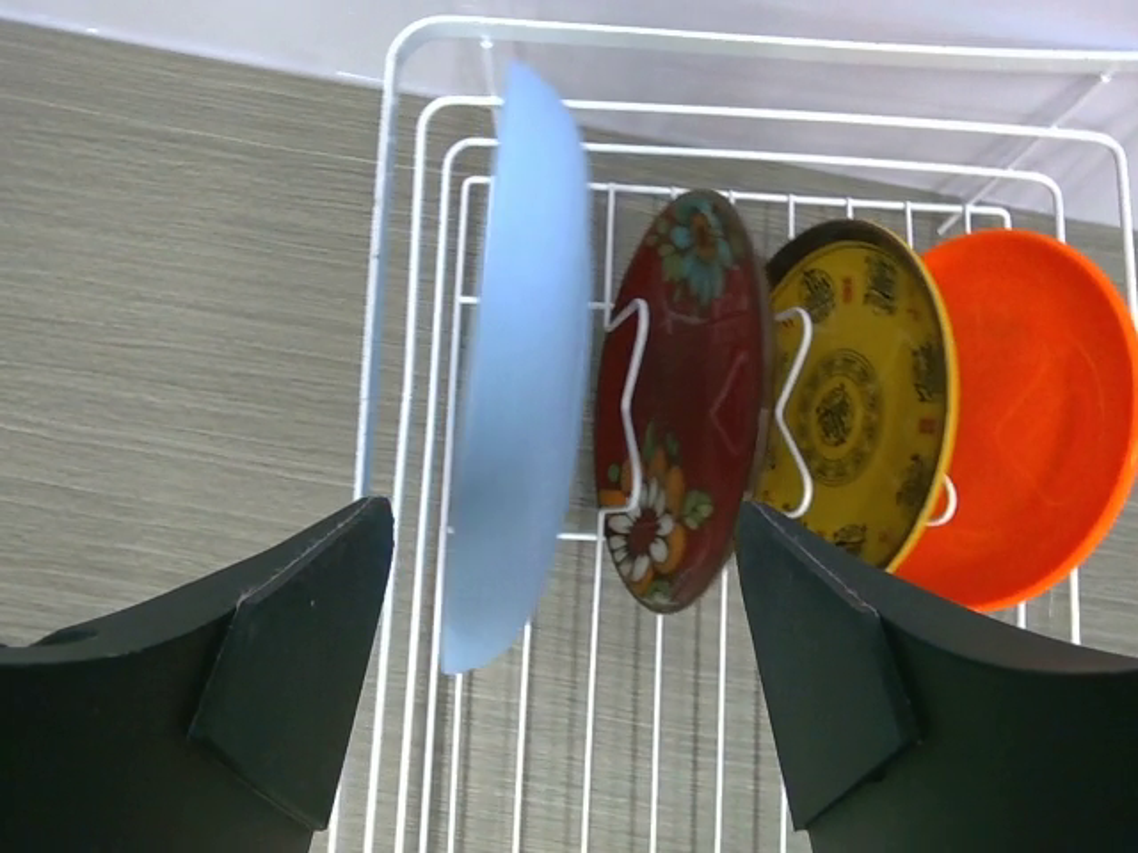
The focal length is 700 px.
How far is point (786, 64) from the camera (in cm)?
29.2
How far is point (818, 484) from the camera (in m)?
0.27
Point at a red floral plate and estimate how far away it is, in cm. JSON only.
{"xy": [705, 382], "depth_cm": 23.2}
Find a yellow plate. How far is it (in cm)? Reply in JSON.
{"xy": [872, 409], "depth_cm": 24.5}
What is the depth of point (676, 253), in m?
0.26
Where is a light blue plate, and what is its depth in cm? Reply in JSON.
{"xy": [523, 398], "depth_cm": 15.2}
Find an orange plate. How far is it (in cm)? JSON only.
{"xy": [1044, 461], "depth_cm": 23.3}
